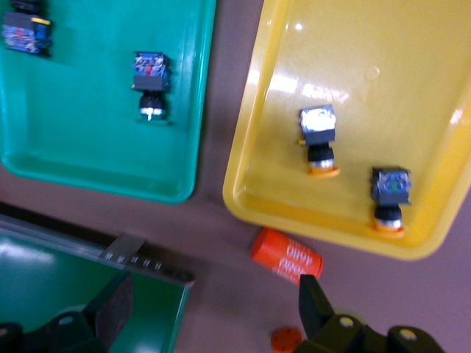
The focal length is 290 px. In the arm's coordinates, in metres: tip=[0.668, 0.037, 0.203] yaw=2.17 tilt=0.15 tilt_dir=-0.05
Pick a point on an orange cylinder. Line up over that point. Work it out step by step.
Orange cylinder: at (290, 259)
Where the gripper would land: (240, 189)
Error right in the picture ≈ 0.061 m
Error up in the picture ≈ -0.081 m
Picture right, in the arm's axes = (cos(yaw), sin(yaw)) = (cos(2.17), sin(2.17)) = (-0.564, 0.826)
Picture up, in the arm's axes = (-sin(yaw), cos(yaw)) = (-0.826, -0.564)
Move = error right * picture right + error up * picture up = 0.061 * (-0.564, 0.826) + (-0.081) * (-0.826, -0.564) = (0.033, 0.096) m
New position = tip + move = (0.668, 0.037) + (0.033, 0.096) = (0.701, 0.133) m
Length of the move = sqrt(0.033^2 + 0.096^2) = 0.102 m
Lined up before moving (within 0.02 m)? 0.102 >= 0.02, so no
